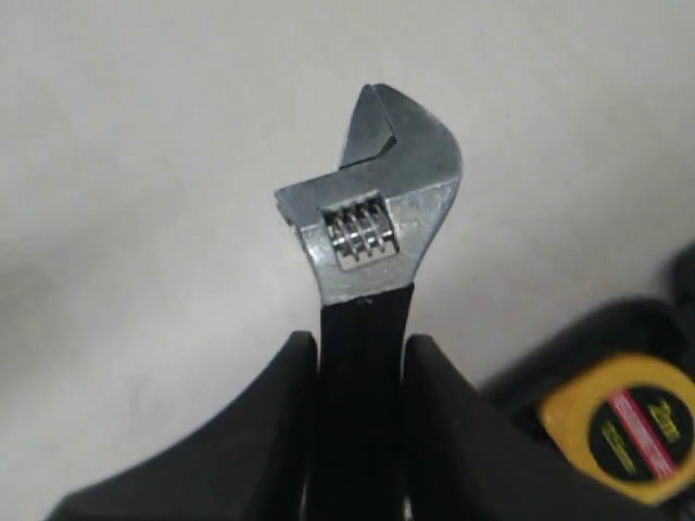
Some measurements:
Q: depth of the point at (569, 456)
Measure in cm. Roughly is fine.
A: 21 cm
Q: depth of the point at (39, 203)
Measure in cm. Roughly is fine.
A: 26 cm
Q: depth of the point at (489, 286)
Measure in cm. Roughly is fine.
A: 24 cm
